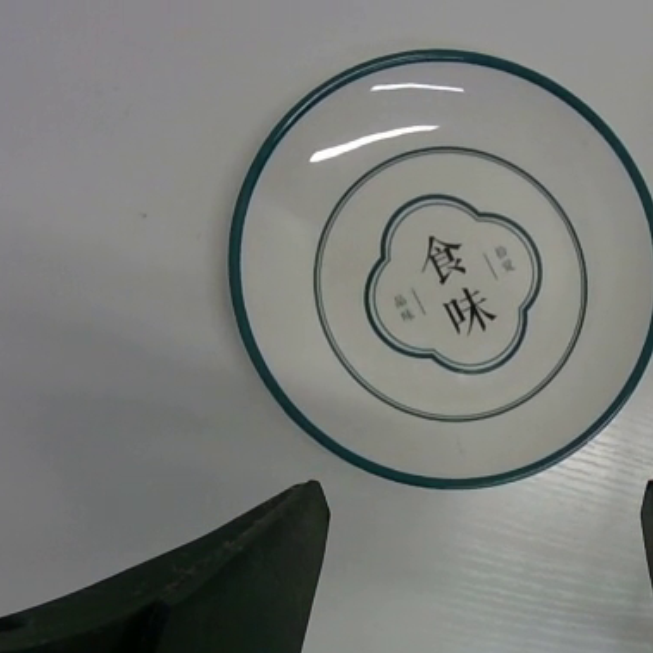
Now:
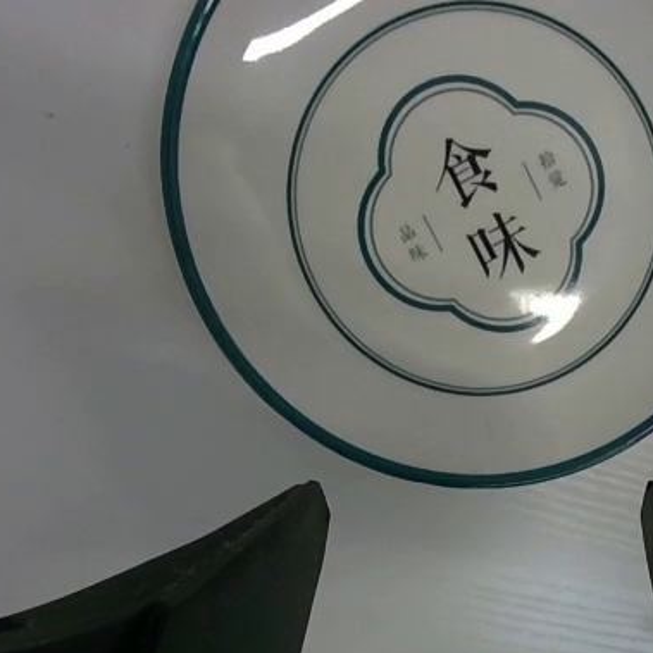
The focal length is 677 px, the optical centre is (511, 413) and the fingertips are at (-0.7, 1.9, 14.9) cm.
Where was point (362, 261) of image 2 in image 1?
[367, 321]
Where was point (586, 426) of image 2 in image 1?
[530, 445]
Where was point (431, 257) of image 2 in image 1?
[417, 318]
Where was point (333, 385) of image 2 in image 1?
[340, 411]
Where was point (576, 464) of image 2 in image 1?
[523, 472]
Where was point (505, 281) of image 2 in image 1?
[471, 337]
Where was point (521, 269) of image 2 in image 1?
[483, 328]
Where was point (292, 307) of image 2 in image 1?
[313, 352]
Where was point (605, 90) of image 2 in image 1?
[541, 207]
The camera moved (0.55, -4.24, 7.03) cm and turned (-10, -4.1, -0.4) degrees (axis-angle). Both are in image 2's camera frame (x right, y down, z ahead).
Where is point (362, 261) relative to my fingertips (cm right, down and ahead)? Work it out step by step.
In image 1: (367, 321)
Lens distortion: small
Corrected for the turn = (367, 321) rotated by (10, 4.1, 0.4) degrees = (413, 198)
Shift in y = 198 - 261 = -63 px
Pixels from centre = 198 - 413 = -215 px
Depth = (focal length · move down - pixels from centre · move ahead) / shift = (677 · (-4.24) - (-215) · 7.03) / (-63) = (-2870.48 - (-1511.45)) / (-63) = -1359.03 / (-63) = 21.6 cm
Right of the camera = (x - centre x) · depth / focal length = (362 - 511) · 21.6 / 677 = -4.8 cm
Down from the camera = (y - centre y) · depth / focal length = (261 - 413) · 21.6 / 677 = -4.8 cm
From the fingertips = (right, down, depth) - fingertips = (-4.8, -4.8, 21.6) - (-0.7, 1.9, 14.9) = (-4.1, -6.7, 6.7) cm
Is that point where the fingertips would close? no
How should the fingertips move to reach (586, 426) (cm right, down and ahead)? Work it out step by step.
In image 1: (530, 445)
Lens distortion: small
Corrected for the turn = (530, 445) rotated by (10, 4.1, 0.4) degrees = (579, 326)
Shift in y = 326 - 426 = -100 px
Pixels from centre = 326 - 413 = -87 px
Depth = (focal length · move down - pixels from centre · move ahead) / shift = (677 · (-4.24) - (-87) · 7.03) / (-100) = (-2870.48 - (-611.61)) / (-100) = -2258.87 / (-100) = 22.6 cm
Right of the camera = (x - centre x) · depth / focal length = (586 - 511) · 22.6 / 677 = 2.5 cm
Down from the camera = (y - centre y) · depth / focal length = (426 - 413) · 22.6 / 677 = 0.4 cm
From the fingertips = (right, down, depth) - fingertips = (2.5, 0.4, 22.6) - (-0.7, 1.9, 14.9) = (3.2, -1.5, 7.7) cm
Is that point where the fingertips would close? no
